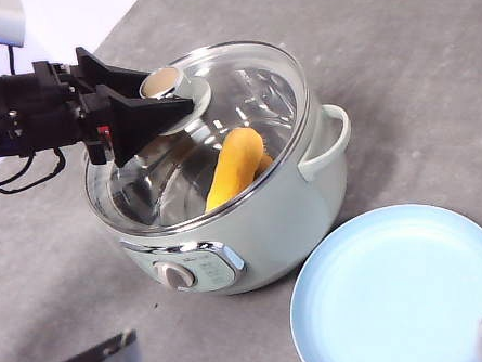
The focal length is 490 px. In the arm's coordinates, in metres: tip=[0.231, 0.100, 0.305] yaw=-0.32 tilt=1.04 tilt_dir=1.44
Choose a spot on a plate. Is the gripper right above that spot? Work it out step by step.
Plate: at (402, 305)
Spot straight below the gripper: below the picture
Error right in the picture ~ 0.001 m
Error up in the picture ~ 0.165 m
Picture right, in the arm's axes = (cos(yaw), sin(yaw)) = (cos(-0.32), sin(-0.32)) = (0.949, -0.315)
Picture up, in the arm's axes = (-sin(yaw), cos(yaw)) = (0.315, 0.949)
Move = error right * picture right + error up * picture up = 0.001 * (0.949, -0.315) + 0.165 * (0.315, 0.949) = (0.053, 0.156) m
Goal = tip + move = (0.231, 0.100) + (0.053, 0.156) = (0.284, 0.256) m
Length of the move = sqrt(0.053**2 + 0.156**2) = 0.165 m
Lined up (within 0.02 m)? 0.165 >= 0.02, so no
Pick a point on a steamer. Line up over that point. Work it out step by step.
Steamer: at (251, 222)
Spot straight below the gripper: below the picture
Error right in the picture ~ -0.109 m
Error up in the picture ~ 0.208 m
Picture right, in the arm's axes = (cos(yaw), sin(yaw)) = (cos(-0.32), sin(-0.32)) = (0.949, -0.315)
Picture up, in the arm's axes = (-sin(yaw), cos(yaw)) = (0.315, 0.949)
Move = error right * picture right + error up * picture up = -0.109 * (0.949, -0.315) + 0.208 * (0.315, 0.949) = (-0.038, 0.232) m
Goal = tip + move = (0.231, 0.100) + (-0.038, 0.232) = (0.193, 0.332) m
Length of the move = sqrt((-0.038)**2 + 0.232**2) = 0.235 m
Lined up to begin with (within 0.02 m)? 0.235 >= 0.02, so no
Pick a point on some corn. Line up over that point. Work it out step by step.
Corn: at (234, 169)
Spot straight below the gripper: below the picture
Error right in the picture ~ -0.145 m
Error up in the picture ~ 0.304 m
Picture right, in the arm's axes = (cos(yaw), sin(yaw)) = (cos(-0.32), sin(-0.32)) = (0.949, -0.315)
Picture up, in the arm's axes = (-sin(yaw), cos(yaw)) = (0.315, 0.949)
Move = error right * picture right + error up * picture up = -0.145 * (0.949, -0.315) + 0.304 * (0.315, 0.949) = (-0.042, 0.334) m
Goal = tip + move = (0.231, 0.100) + (-0.042, 0.334) = (0.189, 0.434) m
Length of the move = sqrt((-0.042)**2 + 0.334**2) = 0.337 m
Lined up to begin with (within 0.02 m)? 0.337 >= 0.02, so no
